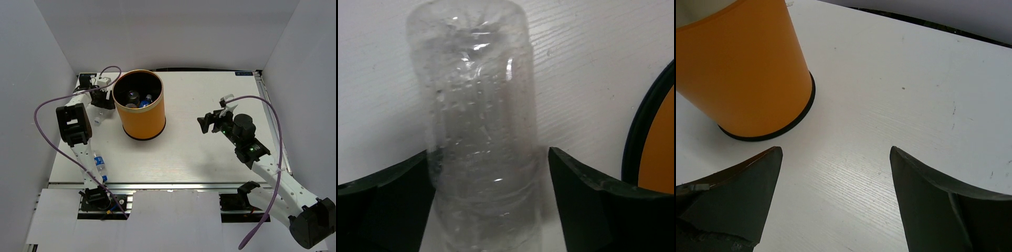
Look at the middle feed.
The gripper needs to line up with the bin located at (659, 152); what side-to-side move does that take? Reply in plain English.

Measured left/right from the fingertips, the bin located at (659, 152) sits 12.7 centimeters right.

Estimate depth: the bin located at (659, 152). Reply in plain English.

The bin located at (659, 152) is at a depth of 15.7 centimeters.

